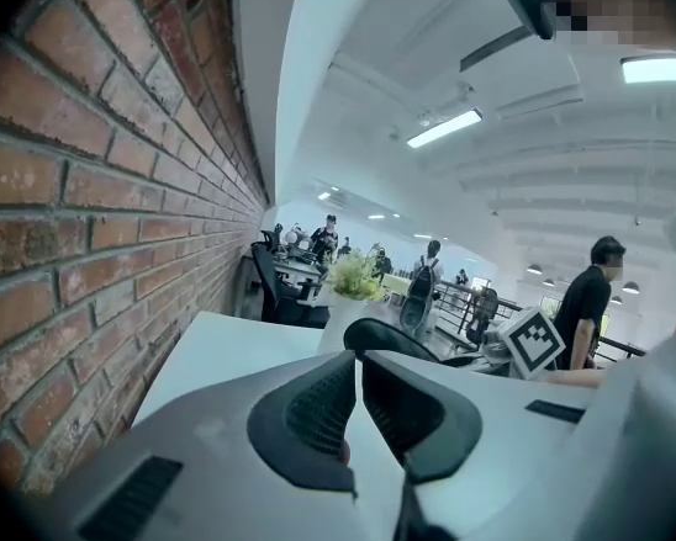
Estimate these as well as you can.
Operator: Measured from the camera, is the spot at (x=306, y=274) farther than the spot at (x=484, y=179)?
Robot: no
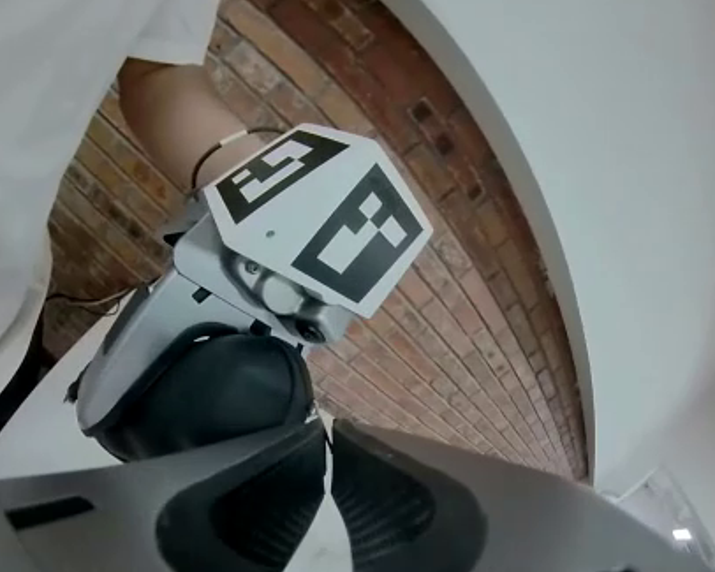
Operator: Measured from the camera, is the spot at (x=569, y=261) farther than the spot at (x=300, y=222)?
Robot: yes
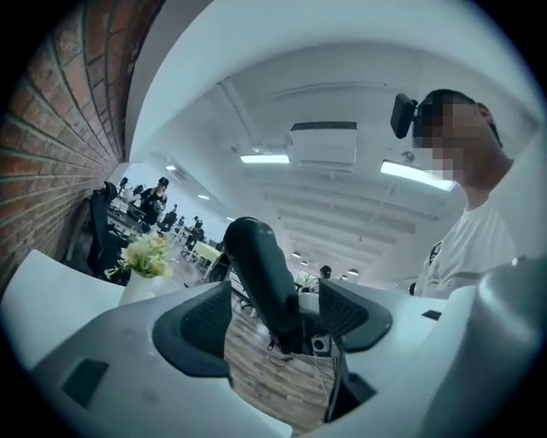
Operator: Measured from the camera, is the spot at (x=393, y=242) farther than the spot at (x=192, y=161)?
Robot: yes
